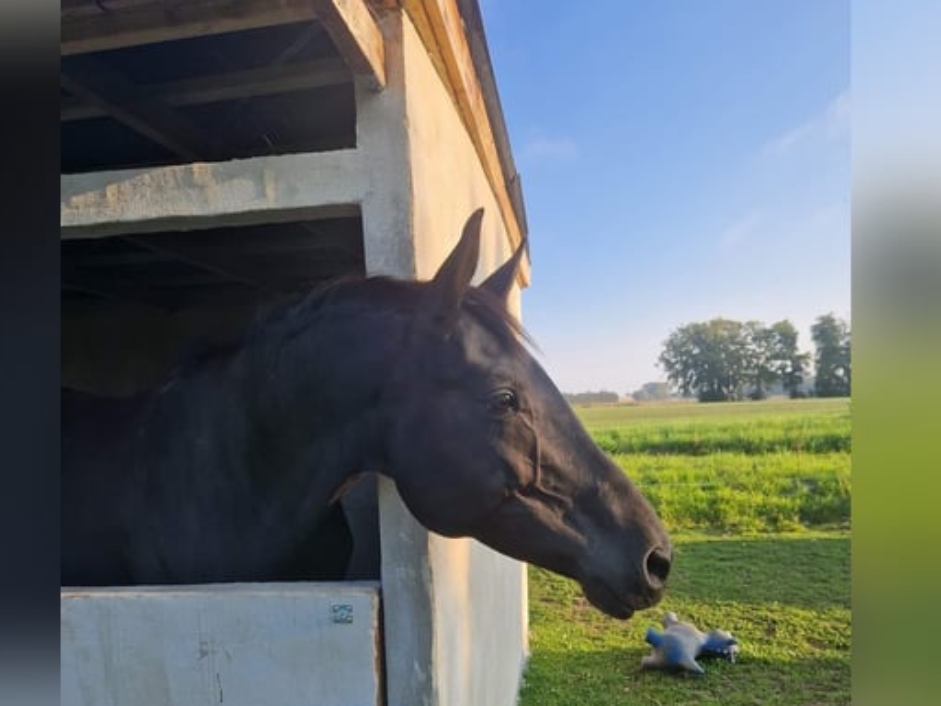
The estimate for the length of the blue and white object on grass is forty-three centimetres.
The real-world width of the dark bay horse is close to fifty-two centimetres.
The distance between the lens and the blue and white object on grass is four hundred sixteen centimetres.
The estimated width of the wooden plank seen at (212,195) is eleven centimetres.
